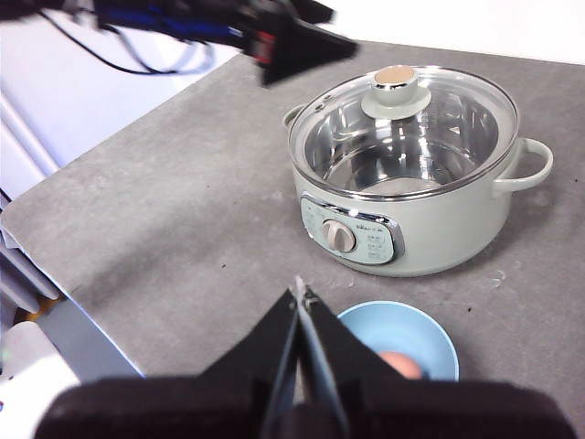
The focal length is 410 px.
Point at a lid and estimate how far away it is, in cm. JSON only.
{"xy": [398, 132], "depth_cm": 52.7}
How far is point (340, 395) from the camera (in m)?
0.07
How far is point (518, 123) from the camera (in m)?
0.40
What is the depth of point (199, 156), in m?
0.74
